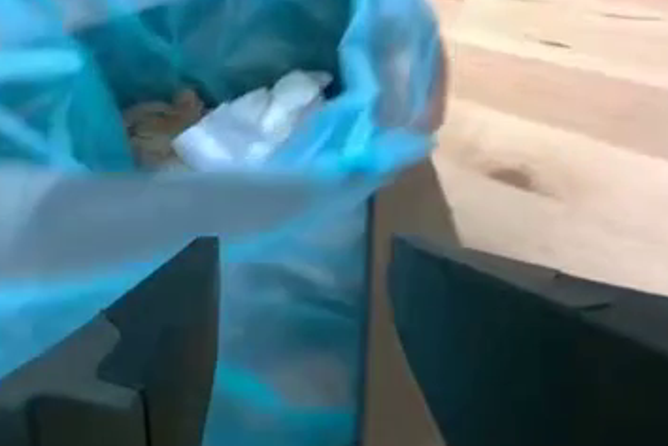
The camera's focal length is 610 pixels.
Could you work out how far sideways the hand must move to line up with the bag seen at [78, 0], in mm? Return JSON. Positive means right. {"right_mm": -78}
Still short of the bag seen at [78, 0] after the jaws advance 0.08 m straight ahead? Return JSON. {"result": true}
